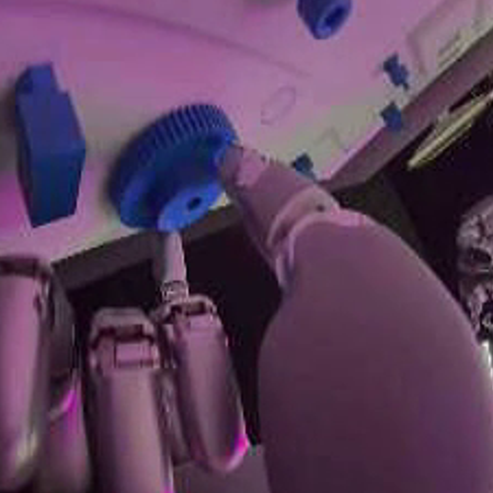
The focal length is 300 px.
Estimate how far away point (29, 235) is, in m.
0.11
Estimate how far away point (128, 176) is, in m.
0.11
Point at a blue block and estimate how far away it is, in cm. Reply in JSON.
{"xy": [49, 143], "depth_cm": 5.1}
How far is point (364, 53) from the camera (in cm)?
14.8
